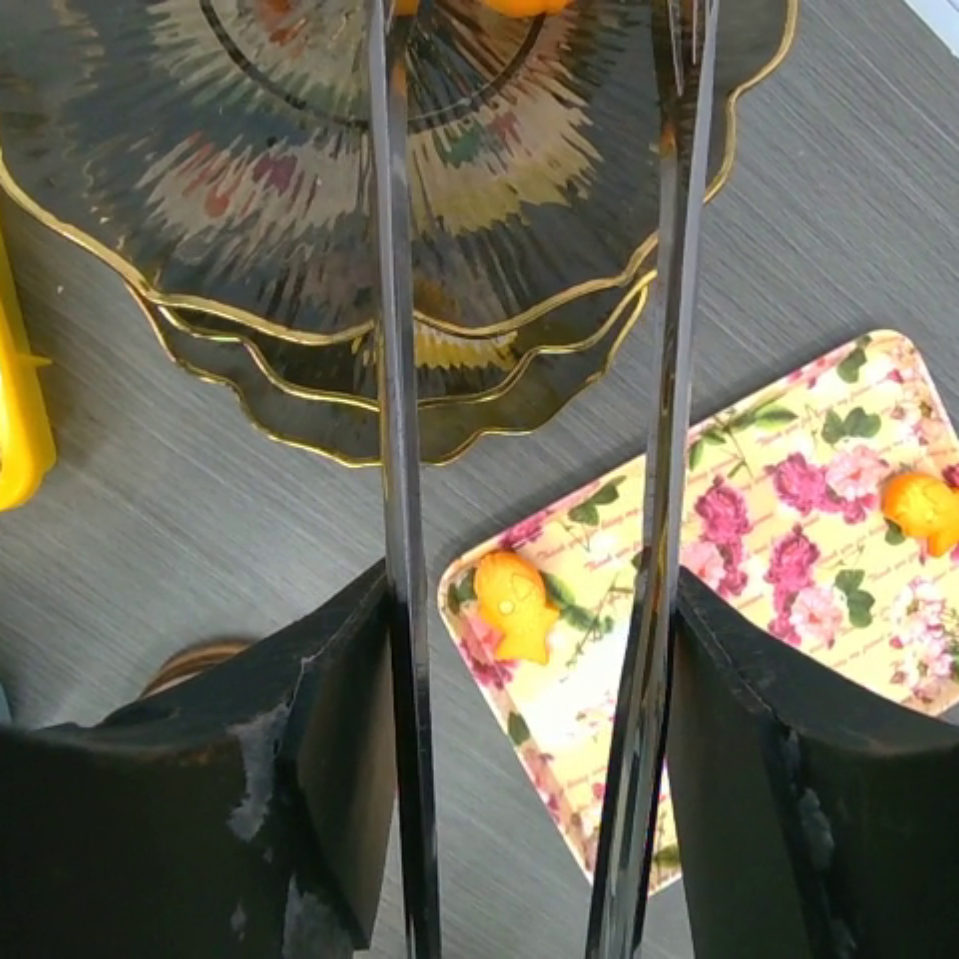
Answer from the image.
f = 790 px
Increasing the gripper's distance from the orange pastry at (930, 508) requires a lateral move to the left.
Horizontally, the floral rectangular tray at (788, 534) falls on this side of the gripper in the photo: right
